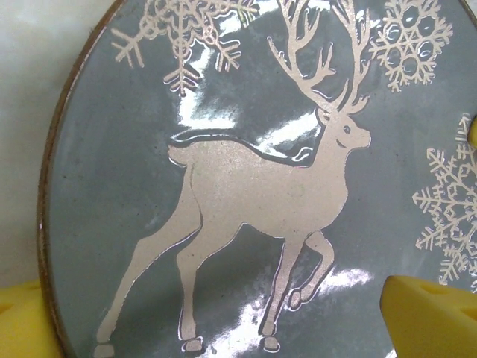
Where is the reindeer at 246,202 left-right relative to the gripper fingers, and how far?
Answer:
right: 0.4 cm
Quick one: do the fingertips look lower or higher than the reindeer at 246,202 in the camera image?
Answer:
lower
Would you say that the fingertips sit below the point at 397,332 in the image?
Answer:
no
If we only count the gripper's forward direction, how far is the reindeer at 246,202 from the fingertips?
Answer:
2.3 cm
